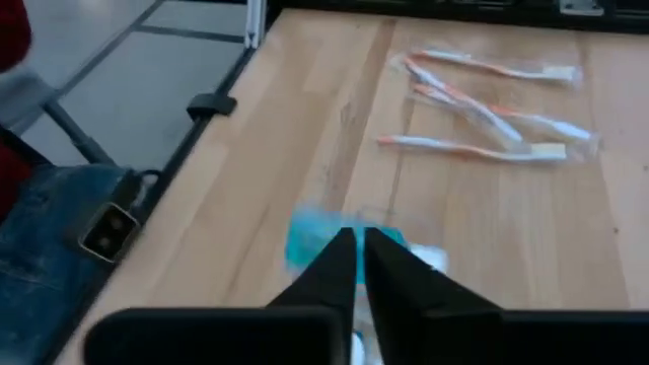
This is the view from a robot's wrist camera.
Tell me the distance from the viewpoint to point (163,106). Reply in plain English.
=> Along the camera's viewing axis, point (163,106) is 162.3 centimeters out.
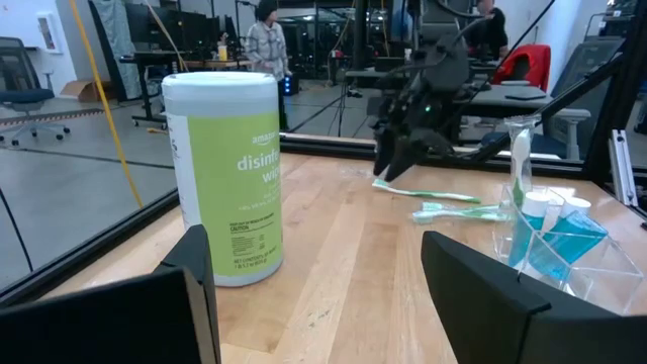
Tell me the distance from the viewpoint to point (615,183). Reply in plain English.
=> Along the camera's viewing axis, point (615,183) is 59.1 centimeters out.
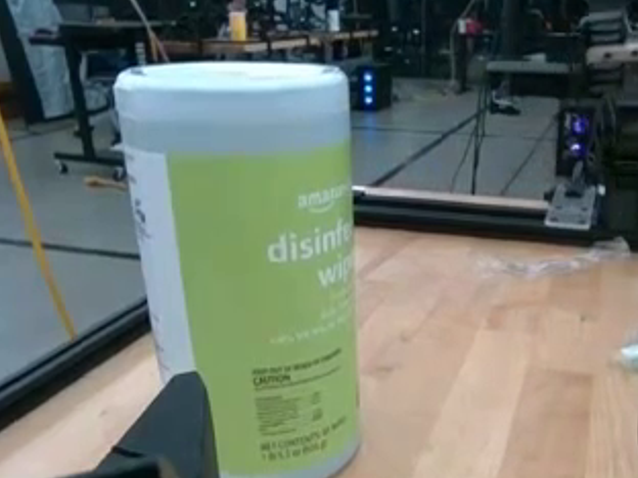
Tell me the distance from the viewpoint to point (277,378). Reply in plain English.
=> Along the camera's viewing axis, point (277,378) is 33.1 centimeters out.
